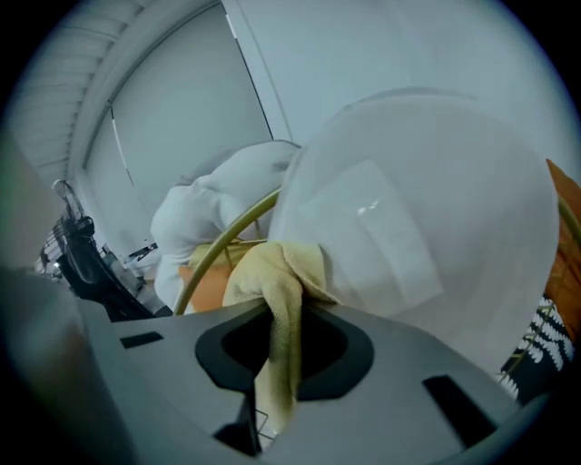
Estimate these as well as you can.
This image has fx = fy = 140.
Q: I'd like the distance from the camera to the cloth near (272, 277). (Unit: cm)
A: 9.1 cm
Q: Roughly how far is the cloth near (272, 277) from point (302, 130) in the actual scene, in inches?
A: 33.5 in
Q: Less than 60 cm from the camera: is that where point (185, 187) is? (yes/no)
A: yes
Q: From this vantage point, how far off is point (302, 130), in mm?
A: 689 mm
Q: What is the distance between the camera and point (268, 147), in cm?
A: 23.0 cm
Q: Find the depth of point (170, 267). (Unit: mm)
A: 351 mm
